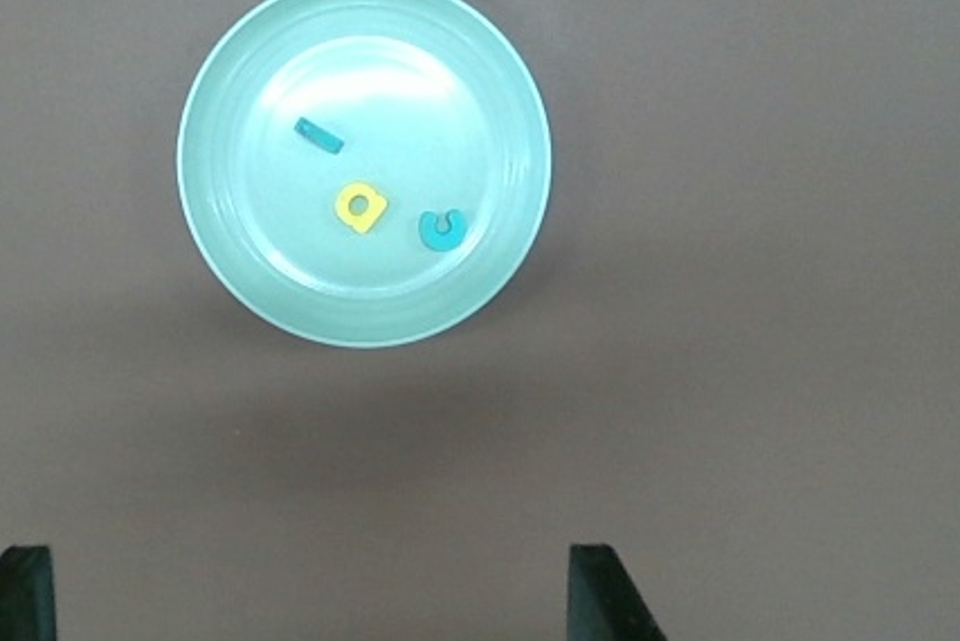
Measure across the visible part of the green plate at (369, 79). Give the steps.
Actual size ≈ 19.6 cm
Edges: (178, 159), (549, 159)
Size in pixels = 549 - 178 = 371 px
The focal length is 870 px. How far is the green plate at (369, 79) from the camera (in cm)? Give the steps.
Distance = focal length × actual size / size in pixels = 870 × 19.6 / 371 = 46.0 cm
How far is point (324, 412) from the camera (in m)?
0.50
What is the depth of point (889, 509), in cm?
50.6
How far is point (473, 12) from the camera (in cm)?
44.8
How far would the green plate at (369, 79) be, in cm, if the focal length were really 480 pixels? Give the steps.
Distance = focal length × actual size / size in pixels = 480 × 19.6 / 371 = 25.4 cm
